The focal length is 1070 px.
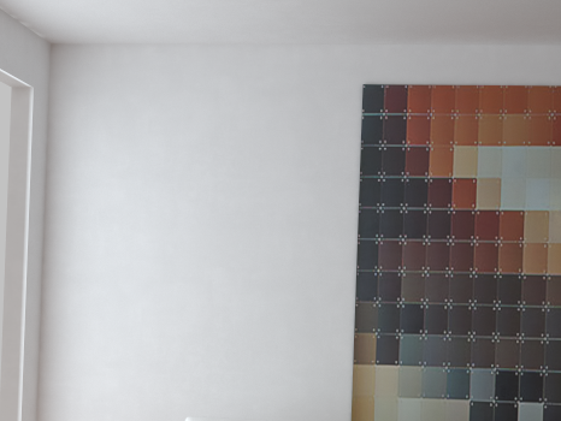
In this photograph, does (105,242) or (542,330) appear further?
(105,242)

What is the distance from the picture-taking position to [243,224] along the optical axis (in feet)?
16.4

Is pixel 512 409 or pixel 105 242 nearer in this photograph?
pixel 512 409

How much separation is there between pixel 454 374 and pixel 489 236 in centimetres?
65

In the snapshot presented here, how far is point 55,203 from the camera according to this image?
512cm

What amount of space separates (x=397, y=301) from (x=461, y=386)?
48 cm

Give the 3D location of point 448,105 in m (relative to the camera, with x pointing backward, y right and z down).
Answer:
(-4.91, 0.76, -0.48)

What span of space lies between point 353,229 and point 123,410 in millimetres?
1382

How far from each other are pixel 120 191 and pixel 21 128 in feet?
1.78

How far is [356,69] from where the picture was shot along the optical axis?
499cm

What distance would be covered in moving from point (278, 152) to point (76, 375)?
143 cm

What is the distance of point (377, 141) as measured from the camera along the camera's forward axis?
4935 millimetres

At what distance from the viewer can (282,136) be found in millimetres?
5008

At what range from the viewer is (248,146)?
5024 millimetres

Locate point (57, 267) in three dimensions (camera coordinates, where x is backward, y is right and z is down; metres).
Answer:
(-5.09, -1.07, 0.27)

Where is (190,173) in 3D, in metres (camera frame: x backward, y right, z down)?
(-5.05, -0.42, -0.17)

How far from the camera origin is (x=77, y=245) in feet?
16.7

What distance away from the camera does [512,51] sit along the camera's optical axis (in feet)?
16.1

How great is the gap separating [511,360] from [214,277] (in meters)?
1.41

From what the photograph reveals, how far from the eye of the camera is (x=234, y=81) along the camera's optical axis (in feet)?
16.6
